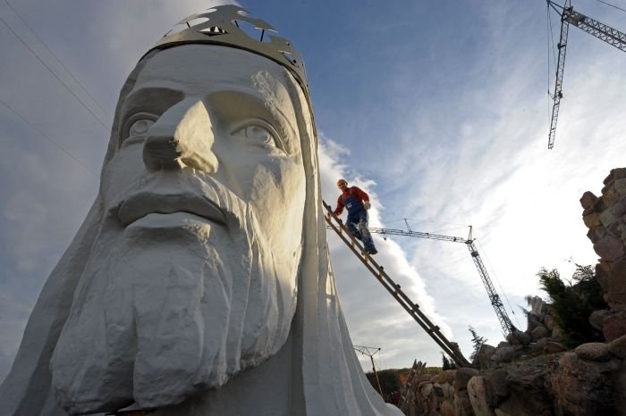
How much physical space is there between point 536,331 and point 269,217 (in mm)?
9445

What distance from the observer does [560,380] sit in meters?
2.59

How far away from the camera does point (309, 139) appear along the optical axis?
6.91 ft

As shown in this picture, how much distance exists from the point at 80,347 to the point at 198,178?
0.67 m

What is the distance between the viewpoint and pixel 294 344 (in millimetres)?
1659

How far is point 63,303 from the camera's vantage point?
1715 mm

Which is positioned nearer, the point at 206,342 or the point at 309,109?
the point at 206,342

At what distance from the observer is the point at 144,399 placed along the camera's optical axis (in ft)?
3.01

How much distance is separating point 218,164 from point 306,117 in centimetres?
83

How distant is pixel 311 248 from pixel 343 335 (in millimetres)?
581

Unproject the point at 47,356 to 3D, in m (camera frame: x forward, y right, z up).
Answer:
(1.59, -1.31, -0.73)

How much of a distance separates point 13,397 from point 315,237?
160cm

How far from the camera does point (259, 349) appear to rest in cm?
121

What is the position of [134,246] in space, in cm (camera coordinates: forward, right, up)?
(111, -61, -13)

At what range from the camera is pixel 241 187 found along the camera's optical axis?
1498 millimetres

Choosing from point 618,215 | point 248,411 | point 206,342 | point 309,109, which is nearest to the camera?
point 206,342

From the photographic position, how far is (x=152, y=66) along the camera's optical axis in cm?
188

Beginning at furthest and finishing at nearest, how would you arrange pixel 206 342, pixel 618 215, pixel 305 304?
1. pixel 618 215
2. pixel 305 304
3. pixel 206 342

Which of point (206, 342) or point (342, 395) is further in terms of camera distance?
point (342, 395)

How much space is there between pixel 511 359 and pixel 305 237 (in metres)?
7.37

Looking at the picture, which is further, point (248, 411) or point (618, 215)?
point (618, 215)

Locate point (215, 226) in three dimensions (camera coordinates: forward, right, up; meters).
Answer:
(1.24, -0.37, -0.07)

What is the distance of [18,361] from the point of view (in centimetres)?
156
